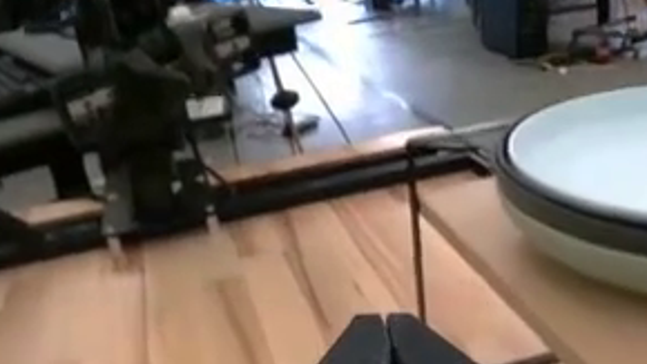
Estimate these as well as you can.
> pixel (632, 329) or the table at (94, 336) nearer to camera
pixel (632, 329)
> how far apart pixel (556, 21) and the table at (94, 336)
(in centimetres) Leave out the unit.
520.9
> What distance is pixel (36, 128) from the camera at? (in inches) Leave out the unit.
41.1
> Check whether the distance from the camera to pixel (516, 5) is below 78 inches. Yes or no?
no
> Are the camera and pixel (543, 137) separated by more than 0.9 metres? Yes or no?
no
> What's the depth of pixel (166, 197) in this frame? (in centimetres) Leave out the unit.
79.0
